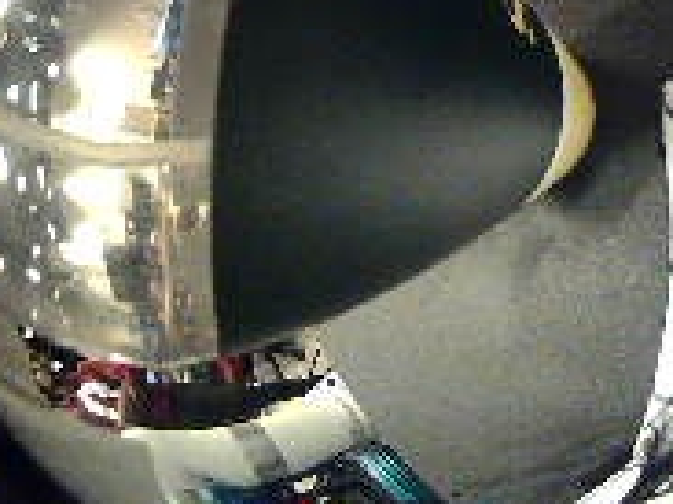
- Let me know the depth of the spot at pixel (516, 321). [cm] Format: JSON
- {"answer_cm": 14.8}
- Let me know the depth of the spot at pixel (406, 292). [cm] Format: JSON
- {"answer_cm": 21.2}
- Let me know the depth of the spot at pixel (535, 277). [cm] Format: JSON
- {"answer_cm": 13.4}
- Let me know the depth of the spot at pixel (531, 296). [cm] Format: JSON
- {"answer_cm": 13.8}
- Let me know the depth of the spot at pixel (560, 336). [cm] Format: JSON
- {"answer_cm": 12.8}
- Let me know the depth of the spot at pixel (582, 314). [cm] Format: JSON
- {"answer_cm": 11.6}
